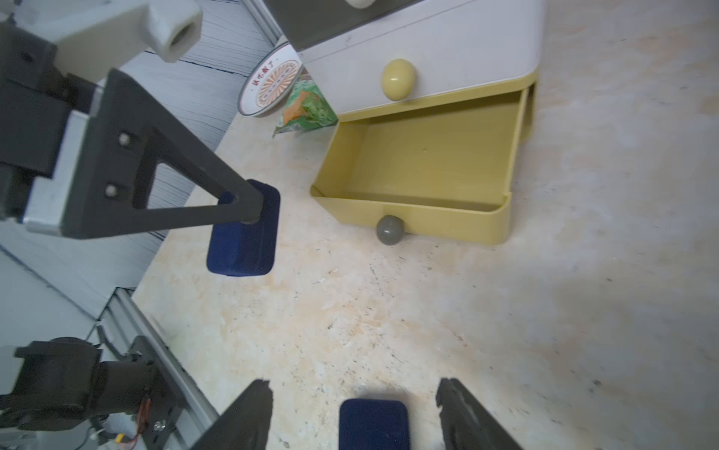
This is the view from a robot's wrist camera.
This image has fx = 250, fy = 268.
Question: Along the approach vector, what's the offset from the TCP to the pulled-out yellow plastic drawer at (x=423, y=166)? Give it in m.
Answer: 0.237 m

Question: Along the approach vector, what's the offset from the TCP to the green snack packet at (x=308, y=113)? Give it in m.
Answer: 0.374 m

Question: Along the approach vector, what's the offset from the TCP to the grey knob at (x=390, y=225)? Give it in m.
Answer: 0.158 m

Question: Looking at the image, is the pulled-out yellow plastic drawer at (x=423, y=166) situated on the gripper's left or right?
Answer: right

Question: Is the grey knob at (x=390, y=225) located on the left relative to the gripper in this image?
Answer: no

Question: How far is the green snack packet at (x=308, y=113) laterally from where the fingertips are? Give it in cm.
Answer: left: 7.8 cm

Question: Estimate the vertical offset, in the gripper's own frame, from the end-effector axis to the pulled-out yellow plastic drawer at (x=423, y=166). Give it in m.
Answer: up: 0.028 m

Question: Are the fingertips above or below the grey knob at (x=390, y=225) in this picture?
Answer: below

